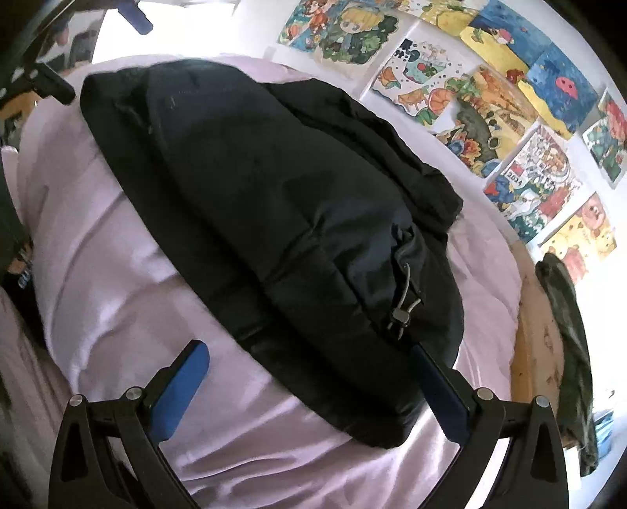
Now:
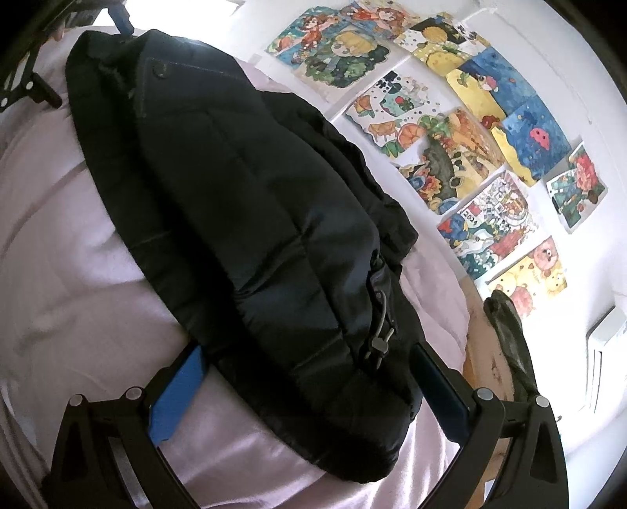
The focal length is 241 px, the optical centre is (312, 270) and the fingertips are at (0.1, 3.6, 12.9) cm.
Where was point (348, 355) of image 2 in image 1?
[369, 326]
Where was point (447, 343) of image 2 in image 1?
[497, 311]
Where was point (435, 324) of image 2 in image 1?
[485, 292]
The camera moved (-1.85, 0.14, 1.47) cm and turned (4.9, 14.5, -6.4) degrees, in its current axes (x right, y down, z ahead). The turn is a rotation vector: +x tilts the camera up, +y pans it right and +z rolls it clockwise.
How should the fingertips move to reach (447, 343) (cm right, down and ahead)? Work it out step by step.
Match in image 1: (497, 311)
Lens distortion: too large to triangulate
Depth: about 29.6 cm
Right of the camera: about 19.5 cm
Down from the camera: about 10.5 cm
Offset = (right, down, depth) - fingertips = (19.5, 10.5, 29.6) - (0.1, 3.6, 12.9) = (19.4, 6.9, 16.7) cm
If I closed now, would that point be between the fingertips? no
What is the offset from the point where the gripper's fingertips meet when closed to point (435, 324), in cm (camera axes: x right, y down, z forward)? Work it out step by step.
Match in image 1: (485, 292)
Lens distortion: too large to triangulate
Depth: about 31.0 cm
Right of the camera: about 17.9 cm
Down from the camera: about 7.9 cm
Offset = (right, down, depth) - fingertips = (17.9, 7.9, 31.0) - (0.1, 3.6, 12.9) = (17.8, 4.3, 18.1) cm
If I closed now, would that point be between the fingertips? no
